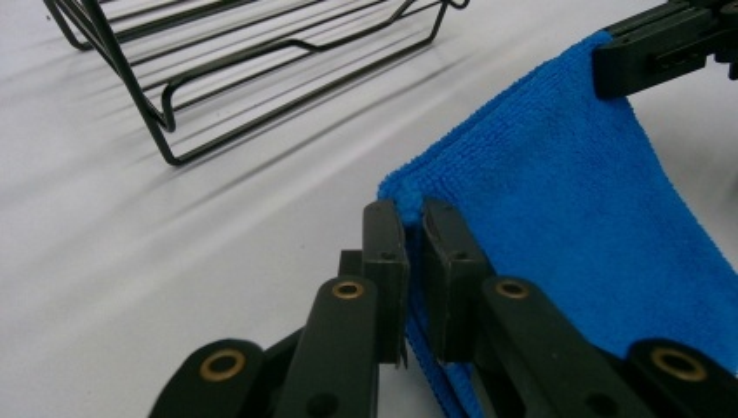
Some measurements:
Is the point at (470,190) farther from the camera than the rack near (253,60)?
no

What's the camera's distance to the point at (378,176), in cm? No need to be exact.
20 cm

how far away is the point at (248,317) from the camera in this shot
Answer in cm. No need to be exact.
15 cm

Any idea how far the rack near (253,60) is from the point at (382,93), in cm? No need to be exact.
8 cm

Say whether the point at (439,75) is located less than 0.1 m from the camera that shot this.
no

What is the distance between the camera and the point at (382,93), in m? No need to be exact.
0.24 m

